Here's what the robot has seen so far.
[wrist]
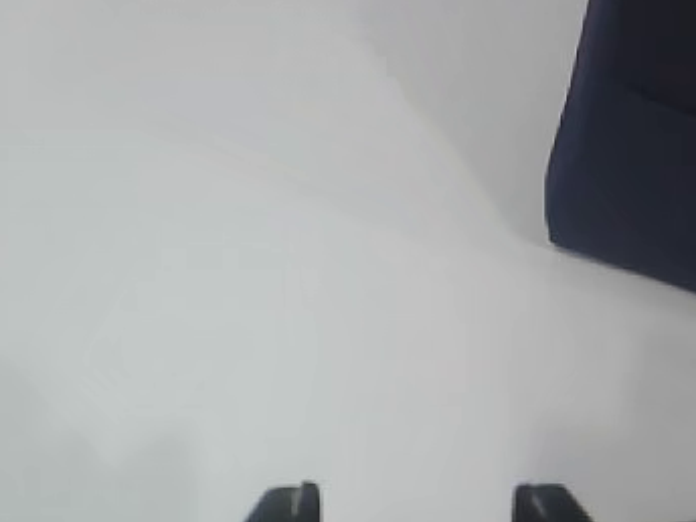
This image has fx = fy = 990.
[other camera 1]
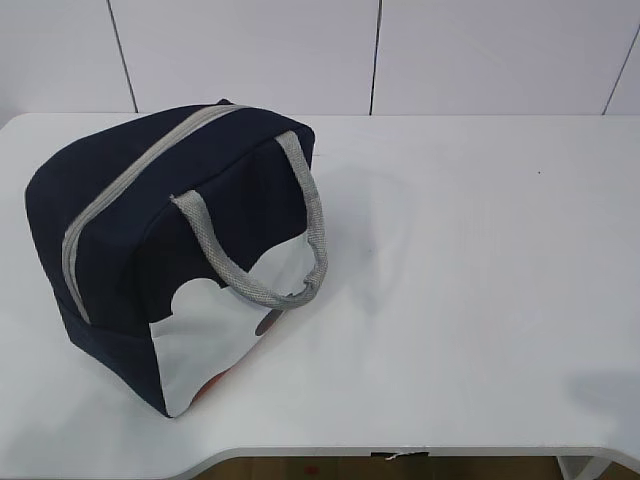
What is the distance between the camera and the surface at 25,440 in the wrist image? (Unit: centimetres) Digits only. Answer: 38.5
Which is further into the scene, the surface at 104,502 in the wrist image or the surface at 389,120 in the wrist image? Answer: surface at 389,120 in the wrist image
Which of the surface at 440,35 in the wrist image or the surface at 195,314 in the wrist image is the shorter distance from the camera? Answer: surface at 195,314 in the wrist image
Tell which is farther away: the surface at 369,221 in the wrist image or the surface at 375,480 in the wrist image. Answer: surface at 369,221 in the wrist image
